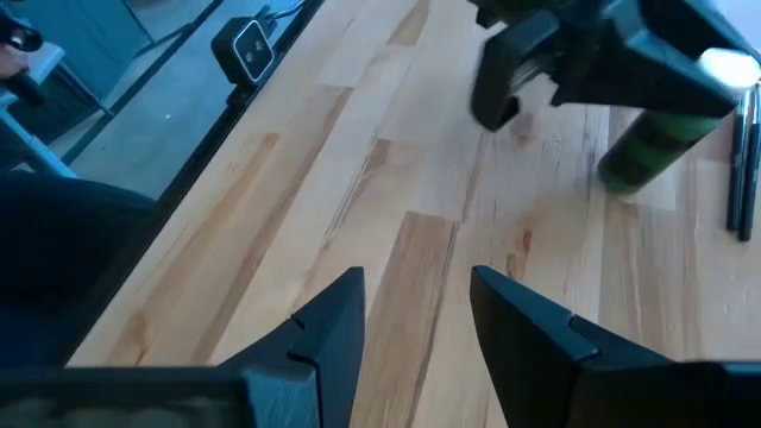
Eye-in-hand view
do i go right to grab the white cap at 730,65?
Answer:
Yes
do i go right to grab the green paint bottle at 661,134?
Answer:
Yes
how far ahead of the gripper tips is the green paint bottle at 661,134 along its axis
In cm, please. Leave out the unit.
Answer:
12.3
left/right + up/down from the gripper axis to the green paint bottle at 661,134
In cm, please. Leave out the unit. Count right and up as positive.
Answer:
(14.4, 2.1)
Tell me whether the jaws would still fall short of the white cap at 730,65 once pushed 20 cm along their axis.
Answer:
No
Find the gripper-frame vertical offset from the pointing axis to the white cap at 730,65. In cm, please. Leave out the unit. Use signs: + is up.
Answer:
5.8
